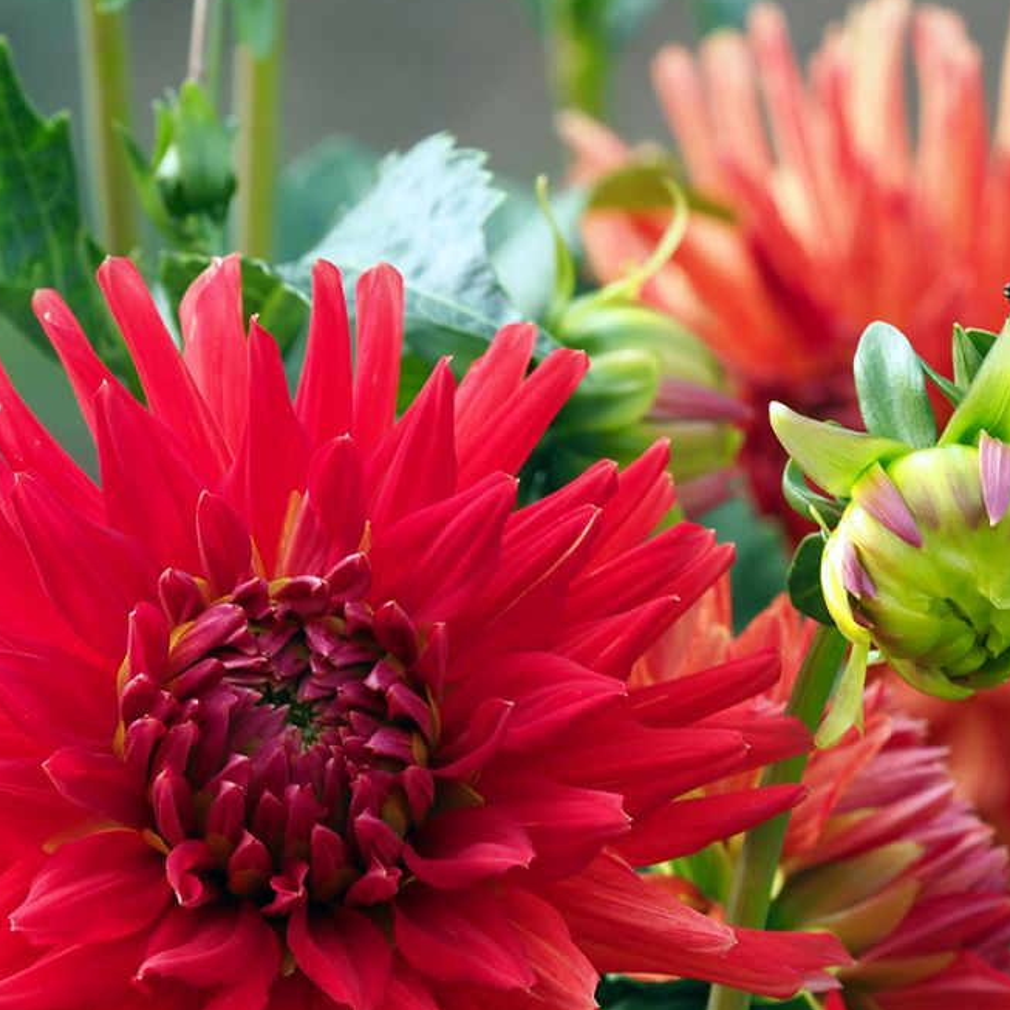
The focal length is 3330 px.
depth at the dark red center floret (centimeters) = 37.0
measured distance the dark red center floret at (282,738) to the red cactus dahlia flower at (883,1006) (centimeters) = 8.3
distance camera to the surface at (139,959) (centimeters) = 35.8
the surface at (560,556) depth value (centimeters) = 36.2
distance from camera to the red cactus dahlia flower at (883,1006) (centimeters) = 40.2
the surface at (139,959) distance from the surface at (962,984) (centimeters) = 10.2
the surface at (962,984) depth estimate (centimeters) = 40.0
